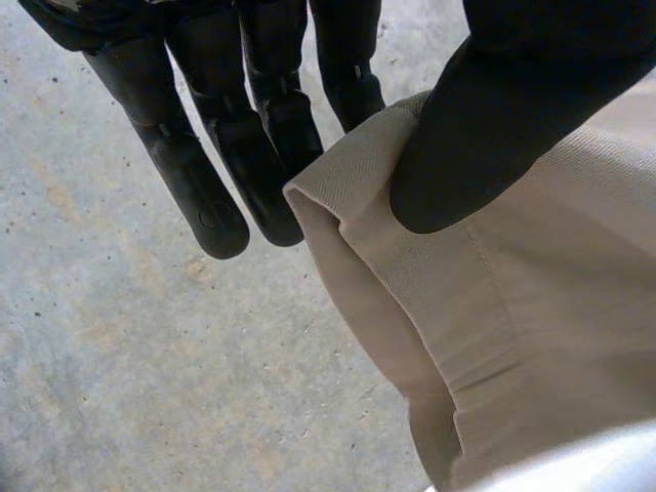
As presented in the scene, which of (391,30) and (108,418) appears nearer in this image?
(108,418)

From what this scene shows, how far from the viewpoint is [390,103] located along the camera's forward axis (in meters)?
0.608

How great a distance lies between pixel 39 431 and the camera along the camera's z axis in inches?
19.02

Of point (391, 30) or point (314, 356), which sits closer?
point (314, 356)

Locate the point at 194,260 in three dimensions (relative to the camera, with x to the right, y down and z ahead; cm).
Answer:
(-18.0, 1.5, 53.6)

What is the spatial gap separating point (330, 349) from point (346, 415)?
0.289 feet

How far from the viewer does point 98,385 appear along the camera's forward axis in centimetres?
49.8

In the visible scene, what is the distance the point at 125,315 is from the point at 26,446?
0.610ft

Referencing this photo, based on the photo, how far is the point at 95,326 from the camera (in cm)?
50.9

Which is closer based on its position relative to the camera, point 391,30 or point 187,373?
point 187,373

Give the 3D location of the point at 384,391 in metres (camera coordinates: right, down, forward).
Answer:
(0.074, 0.189, 0.535)

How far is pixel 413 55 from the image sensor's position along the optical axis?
62.4 cm

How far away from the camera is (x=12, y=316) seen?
500 mm

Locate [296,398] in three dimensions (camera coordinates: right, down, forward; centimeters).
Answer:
(-4.2, 19.3, 52.1)

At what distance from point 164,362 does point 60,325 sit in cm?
13.8

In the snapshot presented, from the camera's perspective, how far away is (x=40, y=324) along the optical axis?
50.2 cm

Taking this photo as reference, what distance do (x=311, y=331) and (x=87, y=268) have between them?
0.303 meters

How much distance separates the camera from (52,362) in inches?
19.56

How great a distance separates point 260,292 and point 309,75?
332 millimetres

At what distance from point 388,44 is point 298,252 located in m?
0.357

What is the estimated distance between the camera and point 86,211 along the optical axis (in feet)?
1.735
